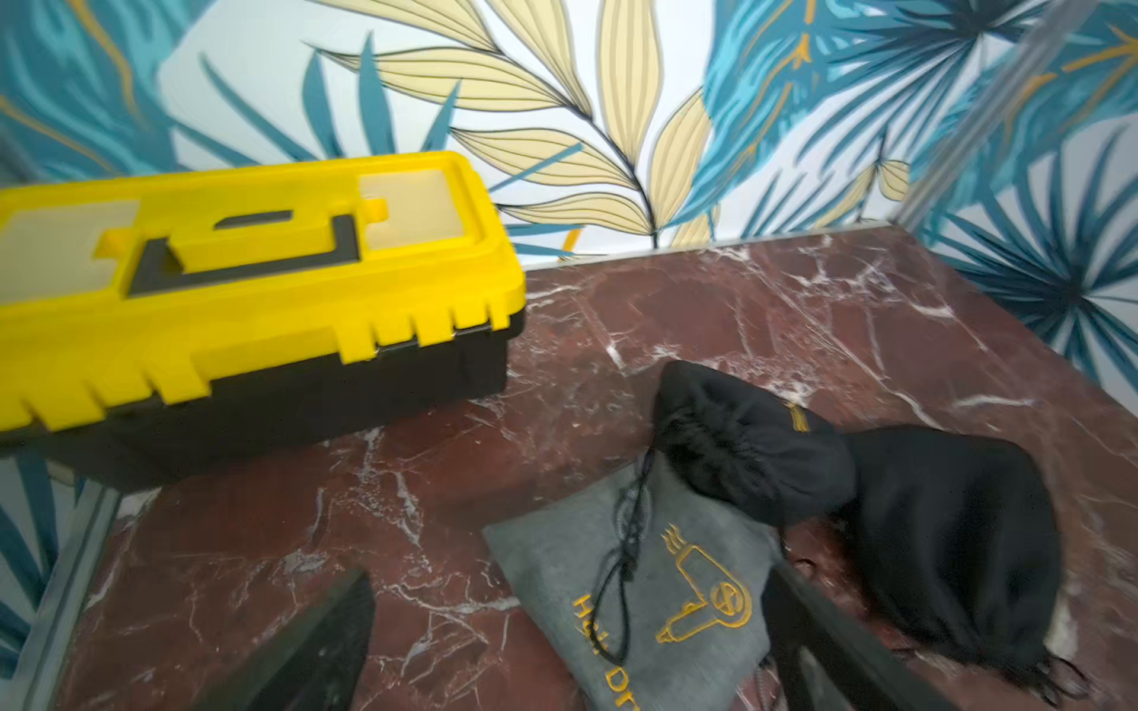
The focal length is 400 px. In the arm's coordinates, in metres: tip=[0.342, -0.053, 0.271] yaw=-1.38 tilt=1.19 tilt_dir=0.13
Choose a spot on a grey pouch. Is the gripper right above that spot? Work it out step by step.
Grey pouch: at (697, 630)
Where the gripper would land: (520, 677)
Error right in the picture ≈ 0.106 m
Error up in the picture ≈ 0.017 m
Picture right, in the arm's axes = (cos(yaw), sin(yaw)) = (cos(-1.38), sin(-1.38)) = (0.190, -0.982)
Picture up, in the arm's axes = (-sin(yaw), cos(yaw)) = (0.982, 0.190)
Move = error right * picture right + error up * picture up = 0.106 * (0.190, -0.982) + 0.017 * (0.982, 0.190) = (0.037, -0.101) m
New position = tip + move = (0.342, -0.053) + (0.037, -0.101) = (0.379, -0.154) m
Length of the move = sqrt(0.037^2 + (-0.101)^2) = 0.108 m
Lined up (within 0.02 m)? 0.108 >= 0.02, so no
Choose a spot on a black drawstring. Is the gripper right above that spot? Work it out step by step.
Black drawstring: at (634, 531)
Where the gripper would land: (520, 677)
Error right in the picture ≈ 0.079 m
Error up in the picture ≈ 0.080 m
Picture right, in the arm's axes = (cos(yaw), sin(yaw)) = (cos(-1.38), sin(-1.38)) = (0.190, -0.982)
Picture up, in the arm's axes = (-sin(yaw), cos(yaw)) = (0.982, 0.190)
Move = error right * picture right + error up * picture up = 0.079 * (0.190, -0.982) + 0.080 * (0.982, 0.190) = (0.094, -0.062) m
New position = tip + move = (0.342, -0.053) + (0.094, -0.062) = (0.436, -0.115) m
Length of the move = sqrt(0.094^2 + (-0.062)^2) = 0.113 m
Lined up (within 0.02 m)? 0.113 >= 0.02, so no
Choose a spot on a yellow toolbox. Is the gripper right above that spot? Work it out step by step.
Yellow toolbox: at (239, 312)
Where the gripper would land: (520, 677)
Error right in the picture ≈ -0.192 m
Error up in the picture ≈ 0.157 m
Picture right, in the arm's axes = (cos(yaw), sin(yaw)) = (cos(-1.38), sin(-1.38)) = (0.190, -0.982)
Picture up, in the arm's axes = (-sin(yaw), cos(yaw)) = (0.982, 0.190)
Move = error right * picture right + error up * picture up = -0.192 * (0.190, -0.982) + 0.157 * (0.982, 0.190) = (0.118, 0.218) m
New position = tip + move = (0.342, -0.053) + (0.118, 0.218) = (0.460, 0.165) m
Length of the move = sqrt(0.118^2 + 0.218^2) = 0.248 m
Lined up (within 0.02 m)? 0.248 >= 0.02, so no
